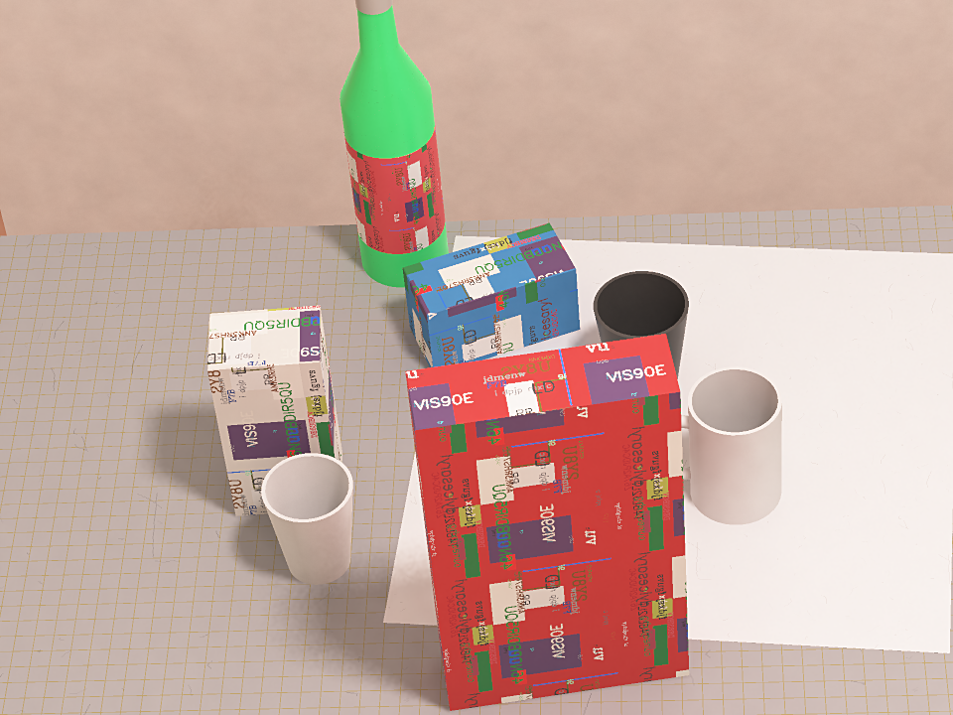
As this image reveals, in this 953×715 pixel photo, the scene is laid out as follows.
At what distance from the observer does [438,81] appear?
2.866 metres

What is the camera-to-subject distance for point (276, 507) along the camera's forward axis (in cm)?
232.7

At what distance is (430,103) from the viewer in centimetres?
245.8

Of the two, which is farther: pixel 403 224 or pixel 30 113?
pixel 30 113

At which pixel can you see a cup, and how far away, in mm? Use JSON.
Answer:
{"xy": [312, 514], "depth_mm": 2359}

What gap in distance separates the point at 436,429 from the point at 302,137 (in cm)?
94.7

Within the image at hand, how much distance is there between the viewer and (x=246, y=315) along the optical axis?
231.5 cm

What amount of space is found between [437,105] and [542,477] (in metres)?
0.882

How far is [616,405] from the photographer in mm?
2032

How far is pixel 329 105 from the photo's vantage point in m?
2.892

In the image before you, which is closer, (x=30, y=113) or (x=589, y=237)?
(x=589, y=237)

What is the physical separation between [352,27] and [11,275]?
43.0 centimetres

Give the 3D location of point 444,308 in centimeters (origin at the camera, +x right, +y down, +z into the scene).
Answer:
(-2.6, -4.0, 244.4)

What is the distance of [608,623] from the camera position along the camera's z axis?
7.210ft

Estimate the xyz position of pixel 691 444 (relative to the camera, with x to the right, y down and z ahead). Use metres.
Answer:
(0.168, 0.068, 2.327)

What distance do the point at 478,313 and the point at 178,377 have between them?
264mm

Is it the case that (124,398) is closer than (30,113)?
Yes

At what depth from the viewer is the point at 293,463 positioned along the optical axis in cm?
232.3
